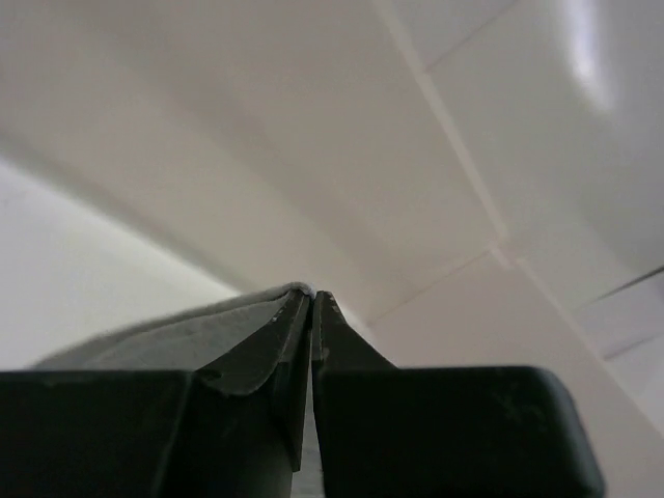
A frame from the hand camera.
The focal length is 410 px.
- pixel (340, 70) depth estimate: 60.7cm.
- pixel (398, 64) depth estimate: 62.3cm.
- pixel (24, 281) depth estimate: 47.7cm.
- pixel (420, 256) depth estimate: 97.5cm.
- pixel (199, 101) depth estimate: 59.1cm.
